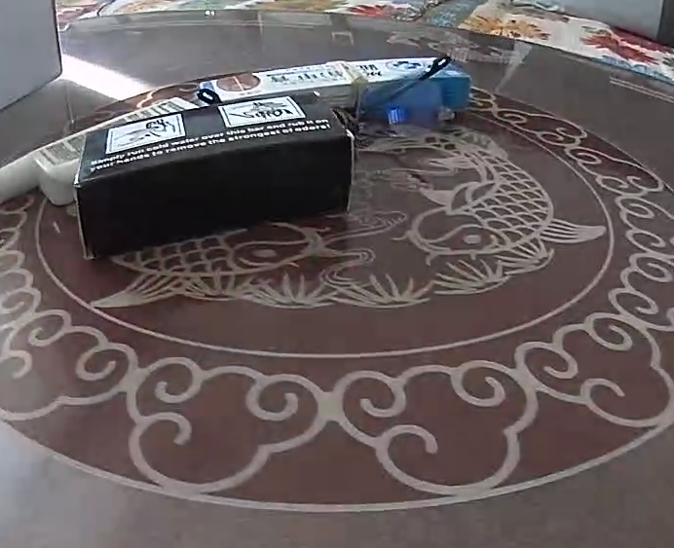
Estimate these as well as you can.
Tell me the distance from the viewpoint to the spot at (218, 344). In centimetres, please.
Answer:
Close to 17 cm.
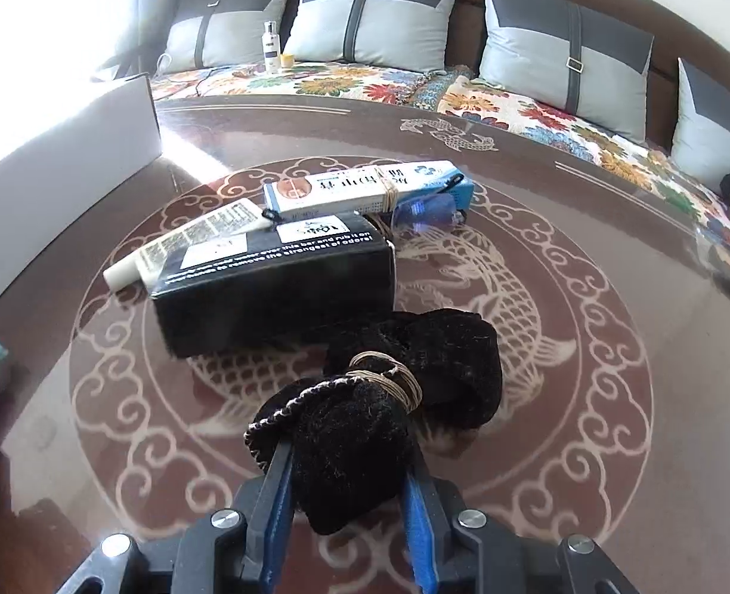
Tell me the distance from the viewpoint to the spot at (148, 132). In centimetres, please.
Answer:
Close to 31 cm.
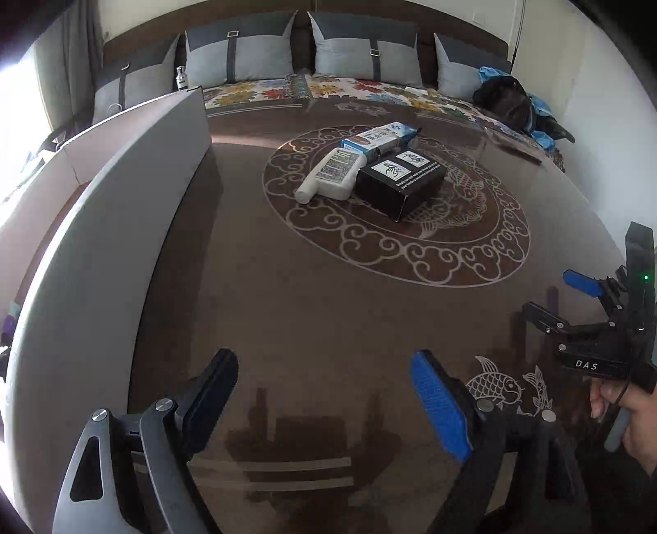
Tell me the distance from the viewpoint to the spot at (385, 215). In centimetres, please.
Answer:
Close to 23 cm.
